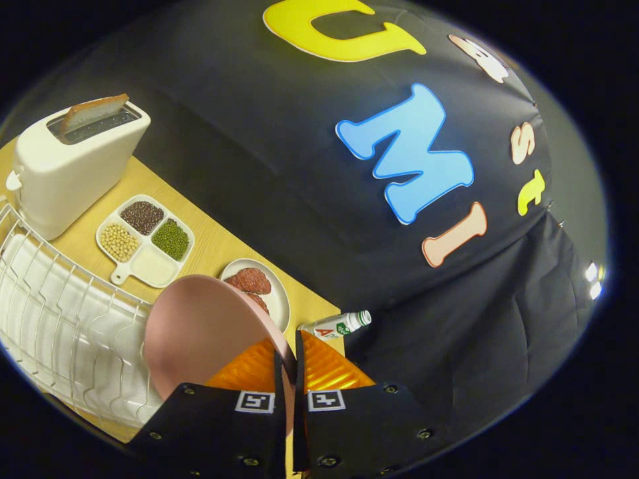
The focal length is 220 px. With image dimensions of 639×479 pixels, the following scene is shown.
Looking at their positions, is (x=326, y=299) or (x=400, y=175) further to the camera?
(x=326, y=299)

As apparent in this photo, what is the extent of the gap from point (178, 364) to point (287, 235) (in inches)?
18.69

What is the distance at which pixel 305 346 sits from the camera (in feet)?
0.37

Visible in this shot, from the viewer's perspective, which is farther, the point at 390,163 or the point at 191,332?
the point at 390,163

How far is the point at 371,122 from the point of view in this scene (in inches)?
16.17

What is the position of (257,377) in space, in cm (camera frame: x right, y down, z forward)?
(-2.7, 7.3, 7.9)

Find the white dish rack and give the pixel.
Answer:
[59,313]

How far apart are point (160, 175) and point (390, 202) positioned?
0.60 meters

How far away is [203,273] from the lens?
15.16 inches

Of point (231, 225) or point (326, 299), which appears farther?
point (326, 299)

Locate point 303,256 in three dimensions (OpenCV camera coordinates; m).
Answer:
(-0.047, 0.059, 0.662)

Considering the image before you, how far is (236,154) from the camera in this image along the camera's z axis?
1.400 ft

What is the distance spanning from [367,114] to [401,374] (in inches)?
41.58

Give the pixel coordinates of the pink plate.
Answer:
(199,332)

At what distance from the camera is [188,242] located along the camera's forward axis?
14.93 inches

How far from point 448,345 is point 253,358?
3.104ft

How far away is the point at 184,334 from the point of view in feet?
0.61

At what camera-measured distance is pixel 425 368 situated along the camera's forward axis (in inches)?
27.04

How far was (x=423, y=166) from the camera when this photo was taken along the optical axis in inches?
19.32
